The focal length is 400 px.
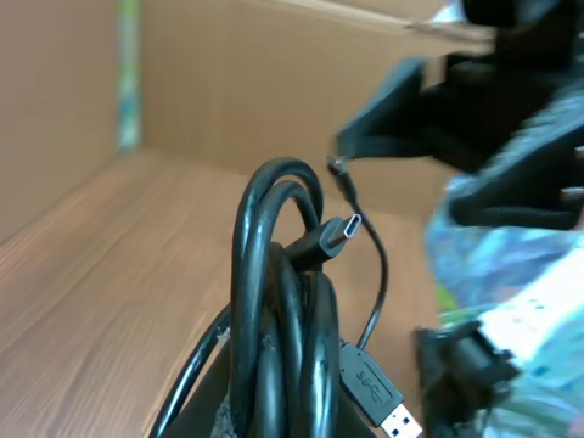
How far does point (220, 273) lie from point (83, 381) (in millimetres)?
291

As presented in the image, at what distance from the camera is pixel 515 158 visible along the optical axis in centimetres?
17.0

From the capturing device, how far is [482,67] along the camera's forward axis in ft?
0.762

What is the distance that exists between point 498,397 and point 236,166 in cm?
78.3

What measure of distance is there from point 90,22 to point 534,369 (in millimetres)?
1588

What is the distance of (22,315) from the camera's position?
57.2cm

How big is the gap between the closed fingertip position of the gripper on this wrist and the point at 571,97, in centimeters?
17.6

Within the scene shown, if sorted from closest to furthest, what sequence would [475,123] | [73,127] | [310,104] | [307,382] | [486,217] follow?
[307,382] → [486,217] → [475,123] → [73,127] → [310,104]

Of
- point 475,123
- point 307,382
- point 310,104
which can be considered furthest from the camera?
point 310,104

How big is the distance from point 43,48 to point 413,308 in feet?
2.665

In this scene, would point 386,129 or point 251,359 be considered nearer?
point 251,359

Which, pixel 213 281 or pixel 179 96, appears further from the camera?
pixel 179 96

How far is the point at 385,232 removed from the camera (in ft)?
3.206

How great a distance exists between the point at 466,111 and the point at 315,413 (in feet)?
0.758

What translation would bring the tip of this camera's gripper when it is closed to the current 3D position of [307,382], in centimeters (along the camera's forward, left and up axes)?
(-2.5, -0.7, 0.5)

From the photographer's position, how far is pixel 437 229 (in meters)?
1.072

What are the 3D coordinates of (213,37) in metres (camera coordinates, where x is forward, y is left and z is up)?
(0.889, 0.178, 0.412)

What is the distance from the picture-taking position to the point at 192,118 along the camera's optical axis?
39.32 inches

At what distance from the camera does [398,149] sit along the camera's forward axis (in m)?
0.261

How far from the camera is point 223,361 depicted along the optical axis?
0.255 ft

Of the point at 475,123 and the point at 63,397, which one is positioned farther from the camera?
the point at 63,397

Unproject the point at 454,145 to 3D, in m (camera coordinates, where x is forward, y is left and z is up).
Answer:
(0.252, -0.102, 0.046)

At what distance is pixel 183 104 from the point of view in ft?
3.228

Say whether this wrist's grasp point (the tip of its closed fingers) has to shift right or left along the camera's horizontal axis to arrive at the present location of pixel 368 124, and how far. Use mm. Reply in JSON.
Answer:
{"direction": "right", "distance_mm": 50}

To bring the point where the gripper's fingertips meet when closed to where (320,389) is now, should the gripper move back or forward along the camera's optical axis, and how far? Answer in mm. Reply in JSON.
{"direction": "back", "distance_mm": 28}

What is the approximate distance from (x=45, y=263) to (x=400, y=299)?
65.5 cm

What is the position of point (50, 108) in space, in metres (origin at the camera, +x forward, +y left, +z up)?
(0.715, 0.449, 0.205)
